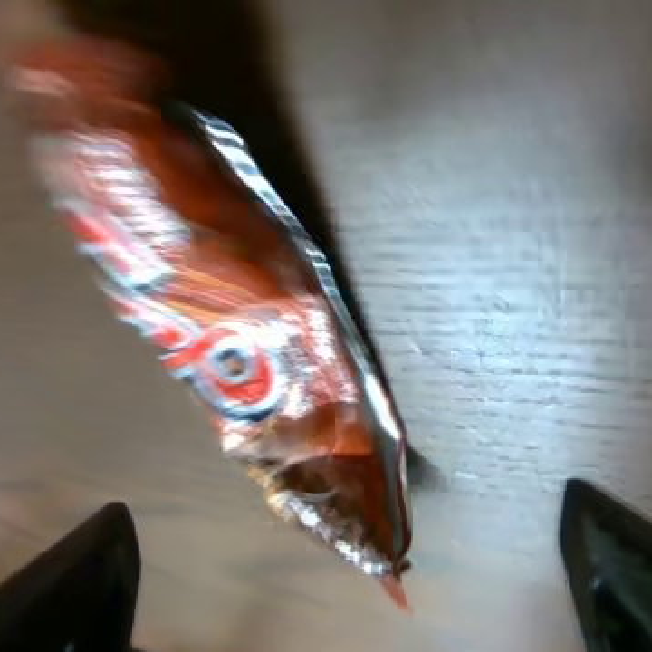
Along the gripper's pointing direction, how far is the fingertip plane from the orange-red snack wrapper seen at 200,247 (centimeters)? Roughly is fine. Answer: 4
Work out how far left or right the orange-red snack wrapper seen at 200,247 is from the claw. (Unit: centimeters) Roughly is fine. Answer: left by 3
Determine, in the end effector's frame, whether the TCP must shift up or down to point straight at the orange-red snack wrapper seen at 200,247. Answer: up
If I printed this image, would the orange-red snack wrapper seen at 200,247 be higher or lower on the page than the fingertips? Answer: higher
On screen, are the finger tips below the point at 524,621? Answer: no
